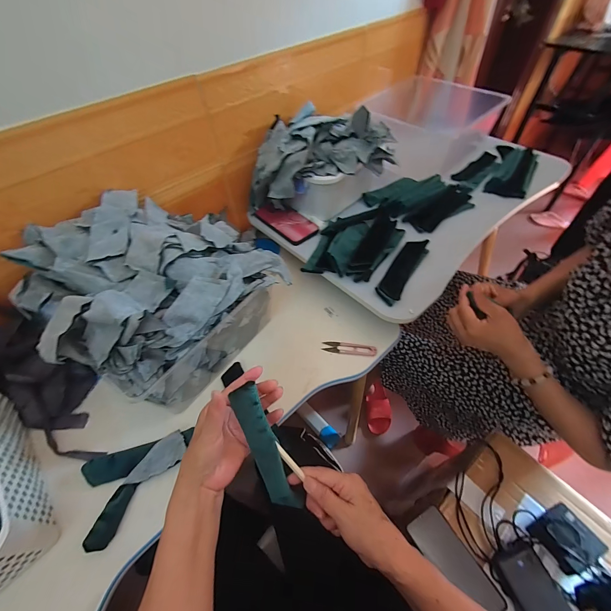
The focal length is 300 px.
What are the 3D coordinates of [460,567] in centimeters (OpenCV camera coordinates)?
(27.5, 46.4, 52.6)

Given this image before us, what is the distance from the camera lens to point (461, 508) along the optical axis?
0.57 metres

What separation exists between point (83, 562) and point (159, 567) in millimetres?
199

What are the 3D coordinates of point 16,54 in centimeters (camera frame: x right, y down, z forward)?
(-43.6, -37.9, 44.7)

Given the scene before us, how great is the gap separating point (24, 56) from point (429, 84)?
40.95 inches

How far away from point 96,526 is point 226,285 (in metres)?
0.38

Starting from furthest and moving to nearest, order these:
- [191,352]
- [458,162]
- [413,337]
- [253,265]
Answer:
[458,162] → [413,337] → [253,265] → [191,352]

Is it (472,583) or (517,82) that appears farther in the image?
(517,82)

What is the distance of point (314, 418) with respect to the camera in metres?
1.08

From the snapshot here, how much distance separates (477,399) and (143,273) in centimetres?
72.1

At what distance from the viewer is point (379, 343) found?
22.88 inches

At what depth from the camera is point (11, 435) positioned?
0.45 metres

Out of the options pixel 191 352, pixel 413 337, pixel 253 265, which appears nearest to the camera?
pixel 191 352

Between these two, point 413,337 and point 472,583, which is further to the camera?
point 413,337

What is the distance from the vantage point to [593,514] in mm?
559

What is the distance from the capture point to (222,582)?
526 millimetres

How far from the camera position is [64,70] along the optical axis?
522mm

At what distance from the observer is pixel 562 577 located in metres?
0.51

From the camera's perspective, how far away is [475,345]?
1.511 feet

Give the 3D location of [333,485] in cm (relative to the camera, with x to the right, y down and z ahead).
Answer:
(3.3, 21.2, 35.0)

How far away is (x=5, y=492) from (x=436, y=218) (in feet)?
2.87

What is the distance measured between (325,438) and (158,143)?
0.99m

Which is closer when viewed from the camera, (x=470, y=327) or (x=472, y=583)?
(x=470, y=327)
